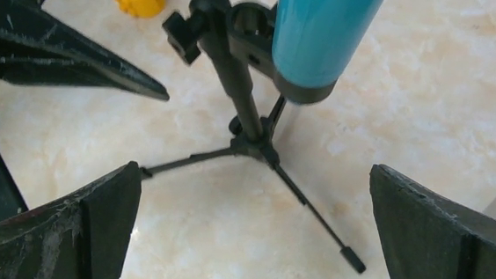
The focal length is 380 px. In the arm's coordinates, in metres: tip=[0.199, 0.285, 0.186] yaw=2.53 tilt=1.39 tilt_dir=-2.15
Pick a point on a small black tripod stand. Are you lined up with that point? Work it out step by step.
Small black tripod stand: at (219, 21)
Going straight down, the gripper lands at: (287, 257)
Error right in the image ≈ -0.016 m
Error up in the image ≈ 0.071 m
Image right, in the arm's axes = (cos(yaw), sin(yaw)) = (cos(2.53), sin(2.53)) = (-0.819, 0.574)
Image up, in the arm's axes = (-sin(yaw), cos(yaw)) = (-0.574, -0.819)
Move = error right × image right + error up × image up = -0.016 × (-0.819, 0.574) + 0.071 × (-0.574, -0.819) = (-0.028, -0.067) m
Goal = tip + move = (0.199, 0.285) + (-0.028, -0.067) = (0.171, 0.218) m
Length of the move = √((-0.028)² + (-0.067)²) = 0.073 m
Lined up (within 0.02 m)? 0.073 ≥ 0.02, so no
